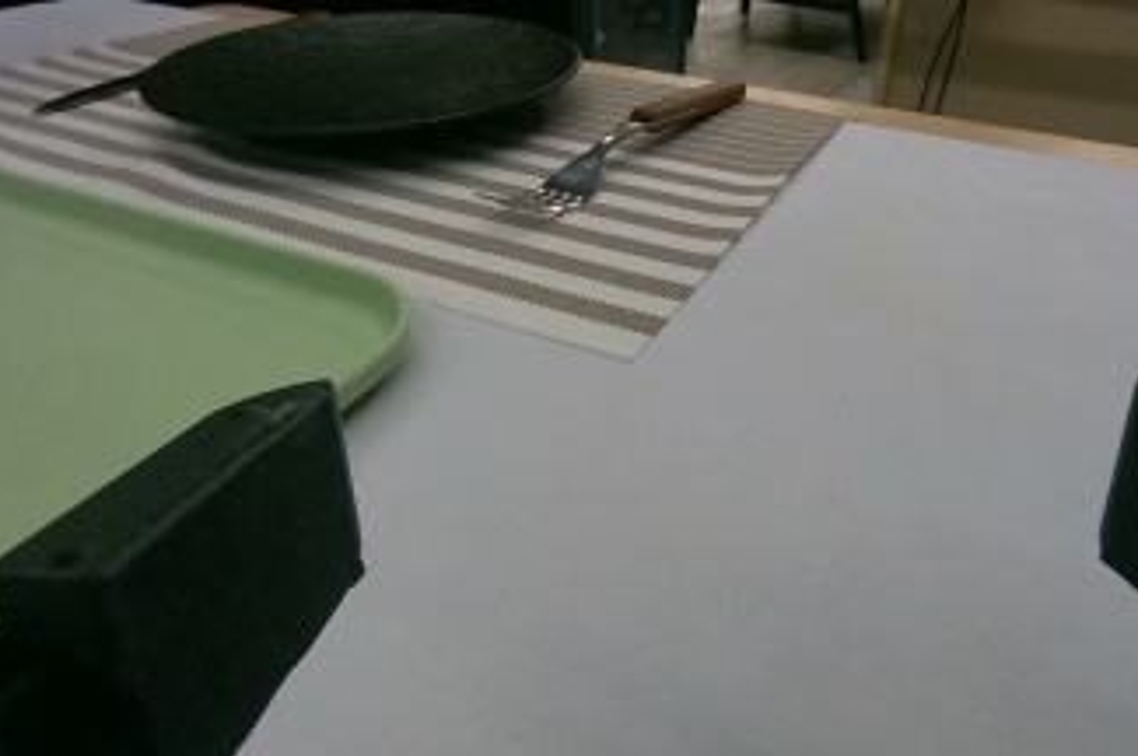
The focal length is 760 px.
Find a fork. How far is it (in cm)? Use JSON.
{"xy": [569, 187], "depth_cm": 31.7}
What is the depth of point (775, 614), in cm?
16.0
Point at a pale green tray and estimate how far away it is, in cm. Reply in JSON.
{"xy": [120, 316], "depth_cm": 23.3}
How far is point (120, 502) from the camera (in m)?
0.06
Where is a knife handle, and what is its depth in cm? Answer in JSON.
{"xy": [684, 106], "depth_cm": 37.0}
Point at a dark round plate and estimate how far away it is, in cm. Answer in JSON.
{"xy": [351, 75], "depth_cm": 41.4}
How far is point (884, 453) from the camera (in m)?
0.20
